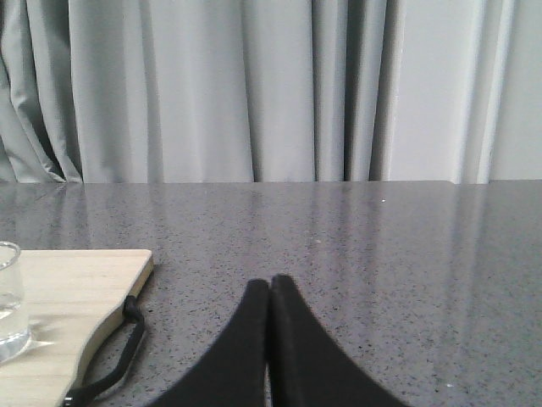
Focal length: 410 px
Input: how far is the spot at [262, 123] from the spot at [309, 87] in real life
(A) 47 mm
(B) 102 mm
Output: B
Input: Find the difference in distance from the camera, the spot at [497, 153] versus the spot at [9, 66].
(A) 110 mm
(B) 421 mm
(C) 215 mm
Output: A
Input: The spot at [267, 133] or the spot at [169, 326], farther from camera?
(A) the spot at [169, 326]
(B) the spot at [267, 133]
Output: B
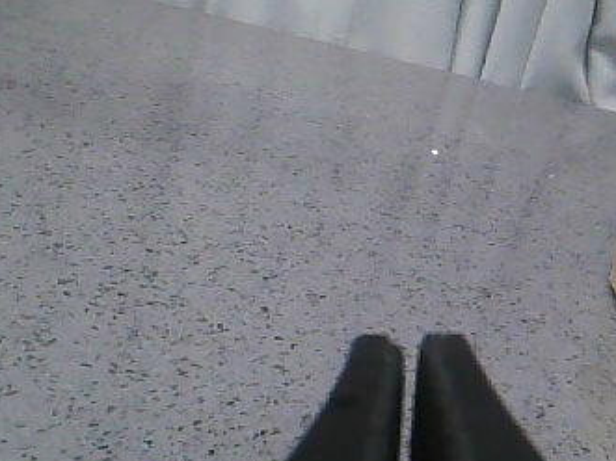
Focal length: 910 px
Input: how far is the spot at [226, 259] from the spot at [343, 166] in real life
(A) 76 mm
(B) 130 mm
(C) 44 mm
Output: B
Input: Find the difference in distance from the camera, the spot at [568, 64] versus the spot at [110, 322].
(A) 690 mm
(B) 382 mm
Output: B
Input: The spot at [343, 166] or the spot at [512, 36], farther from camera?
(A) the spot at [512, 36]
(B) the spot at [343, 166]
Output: A
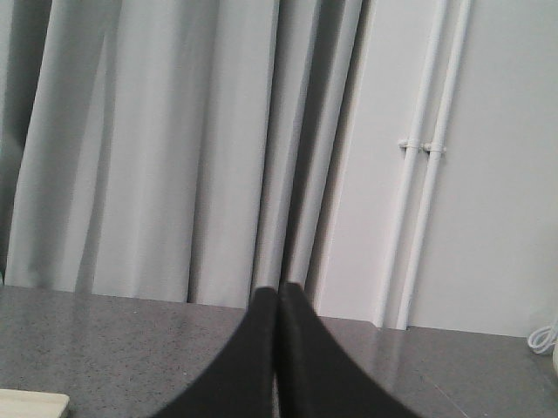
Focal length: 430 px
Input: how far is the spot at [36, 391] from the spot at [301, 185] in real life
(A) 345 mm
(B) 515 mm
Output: B
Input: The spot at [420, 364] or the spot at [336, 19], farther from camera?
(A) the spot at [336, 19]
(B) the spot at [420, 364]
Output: A
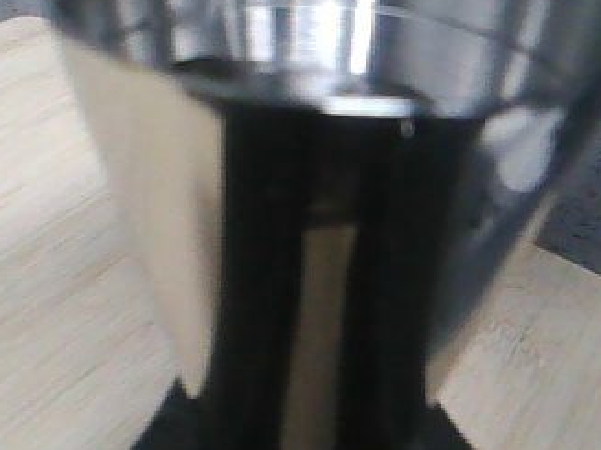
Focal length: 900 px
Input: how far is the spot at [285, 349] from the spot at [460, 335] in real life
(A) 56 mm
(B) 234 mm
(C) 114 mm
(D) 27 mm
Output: D
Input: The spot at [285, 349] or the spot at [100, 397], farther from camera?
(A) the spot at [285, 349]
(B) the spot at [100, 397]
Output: B
